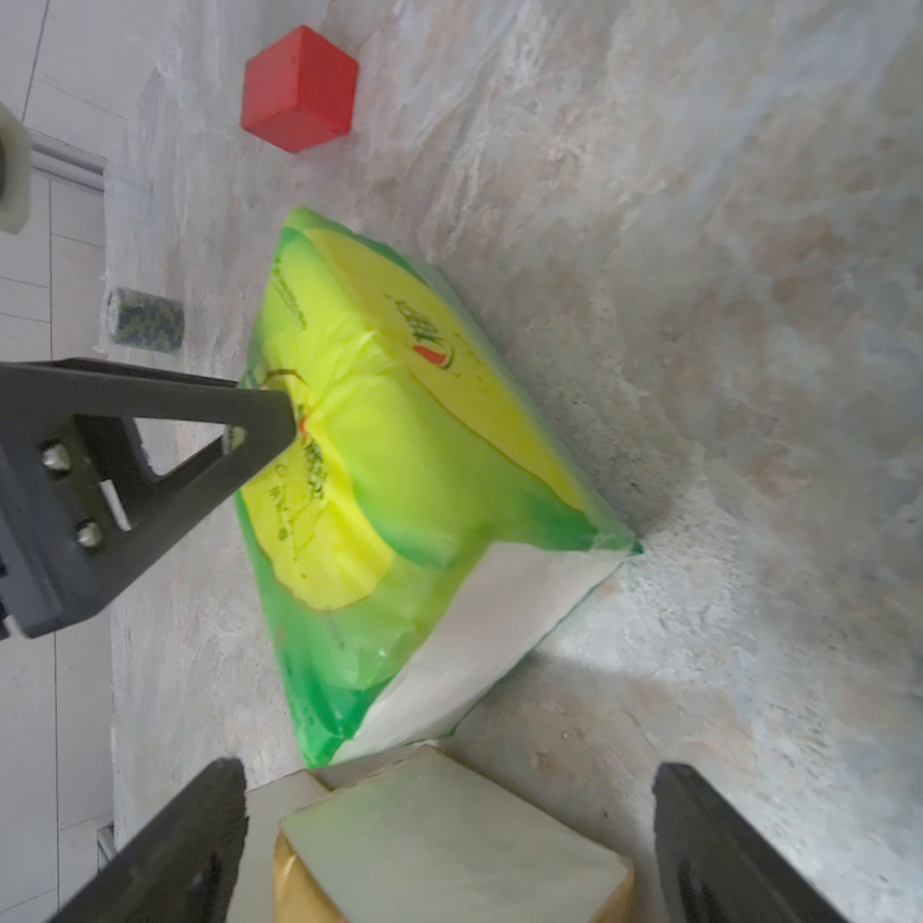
For the tool tip to get to the small red block at x=301, y=71, move it 6.6 centimetres to the left, 13.9 centimetres up and 21.8 centimetres forward.
